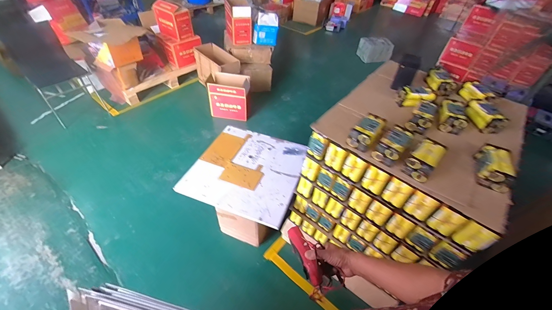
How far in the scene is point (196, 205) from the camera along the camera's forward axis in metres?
1.62

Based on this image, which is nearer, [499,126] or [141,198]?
[499,126]

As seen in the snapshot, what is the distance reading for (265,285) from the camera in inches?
57.57

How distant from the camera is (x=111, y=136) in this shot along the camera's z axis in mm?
2238

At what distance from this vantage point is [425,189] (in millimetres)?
765

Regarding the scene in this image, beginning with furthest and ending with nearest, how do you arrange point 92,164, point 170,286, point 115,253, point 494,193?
1. point 92,164
2. point 115,253
3. point 170,286
4. point 494,193

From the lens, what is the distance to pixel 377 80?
1.24 meters

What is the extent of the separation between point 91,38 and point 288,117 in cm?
190.6

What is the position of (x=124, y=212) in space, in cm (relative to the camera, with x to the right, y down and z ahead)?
(-106.9, 40.9, 170.9)

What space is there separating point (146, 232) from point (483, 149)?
1828 mm

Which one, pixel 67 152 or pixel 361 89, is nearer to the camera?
pixel 361 89

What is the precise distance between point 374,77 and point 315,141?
0.55 metres

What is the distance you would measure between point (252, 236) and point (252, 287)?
0.29 meters

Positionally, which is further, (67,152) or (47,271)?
(67,152)

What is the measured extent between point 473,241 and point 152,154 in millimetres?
2171

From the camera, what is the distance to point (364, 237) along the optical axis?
1.09 m

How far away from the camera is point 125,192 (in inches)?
71.06

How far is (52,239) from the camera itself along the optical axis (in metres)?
1.52

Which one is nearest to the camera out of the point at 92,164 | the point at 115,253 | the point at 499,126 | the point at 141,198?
the point at 499,126

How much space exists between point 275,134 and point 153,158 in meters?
1.12

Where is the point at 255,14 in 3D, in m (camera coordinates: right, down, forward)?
(-0.211, -1.470, 2.533)

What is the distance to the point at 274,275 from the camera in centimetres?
150.5

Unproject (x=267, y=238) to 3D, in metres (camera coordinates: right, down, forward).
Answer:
(-0.057, 0.556, 1.614)
